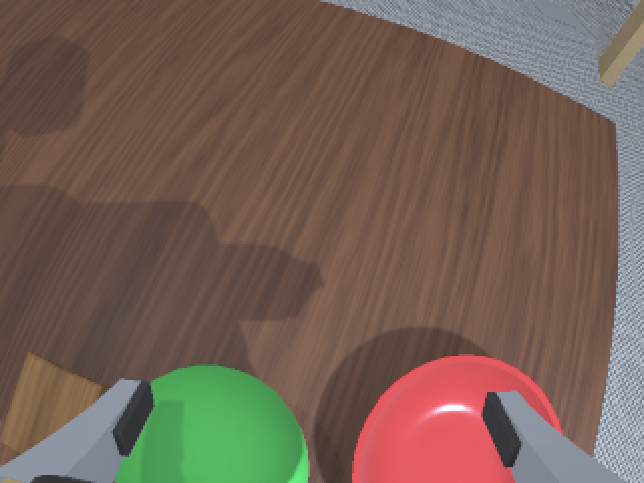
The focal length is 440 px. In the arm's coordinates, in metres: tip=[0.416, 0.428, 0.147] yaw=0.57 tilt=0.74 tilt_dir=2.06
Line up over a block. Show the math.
Block: at (45, 401)
Going straight down, the gripper lands at: (304, 416)
Offset right in the picture: about -0.099 m
Offset up in the picture: about -0.005 m (measured in the arm's xy plane; from this camera angle, the point appears above the landing spot)
Picture right, in the arm's axes = (cos(yaw), sin(yaw)) = (cos(0.57), sin(0.57)) = (0.842, 0.540)
Picture up, in the arm's axes = (-sin(yaw), cos(yaw)) = (-0.540, 0.842)
Move = offset right * picture right + offset up * picture up = -0.099 * (0.842, 0.540) + (-0.005) * (-0.540, 0.842) = (-0.081, -0.058) m
Goal = tip + move = (0.416, 0.428) + (-0.081, -0.058) = (0.335, 0.370) m
Distance to move = sqrt((-0.081)^2 + (-0.058)^2) = 0.100 m
Lined up already (within 0.02 m)? 0.100 >= 0.02, so no
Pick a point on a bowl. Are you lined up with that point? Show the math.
Bowl: at (439, 437)
Going straight down, the gripper lands at: (304, 416)
Offset right in the picture: about 0.057 m
Offset up in the picture: about -0.009 m
Picture right, in the arm's axes = (cos(yaw), sin(yaw)) = (cos(0.57), sin(0.57)) = (0.842, 0.540)
Picture up, in the arm's axes = (-sin(yaw), cos(yaw)) = (-0.540, 0.842)
Move = offset right * picture right + offset up * picture up = 0.057 * (0.842, 0.540) + (-0.009) * (-0.540, 0.842) = (0.053, 0.023) m
Goal = tip + move = (0.416, 0.428) + (0.053, 0.023) = (0.469, 0.451) m
Distance to move = sqrt(0.053^2 + 0.023^2) = 0.058 m
Lined up (within 0.02 m)? 0.058 >= 0.02, so no
